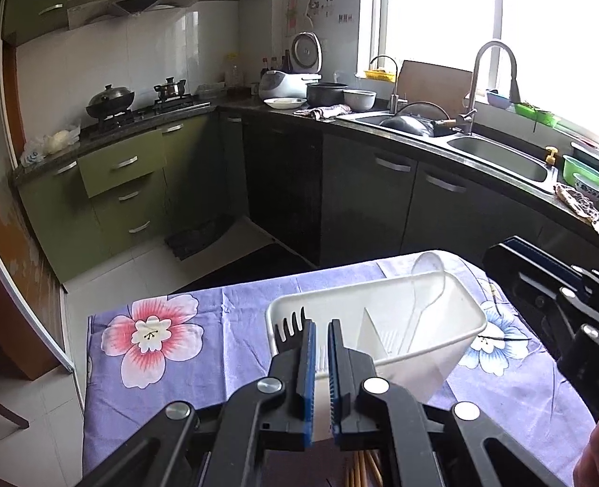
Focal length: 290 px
Question: distance camera the spot at column 195, row 42
Round it.
Answer: 69 inches

Question: Estimate the distance from the camera to the spot at column 106, row 204. Round it.
Answer: 55 inches

Question: From this vantage point, how far off is the spot at column 525, row 398? Round it.
Answer: 10 inches

Question: From where this photo was taken, how far away is the spot at column 79, row 163? Round it.
Answer: 44 inches

Question: In this picture, how far from the camera is the spot at column 249, row 165? Round it.
Answer: 62 inches

Question: Compute the norm of the vector from the spot at column 525, row 398 to the spot at column 195, row 42. Round it.
Answer: 100 inches

Question: If you measured straight from the spot at column 496, row 364 to the spot at column 249, row 165 with a ruler, what would you get? Round it.
Answer: 60 inches

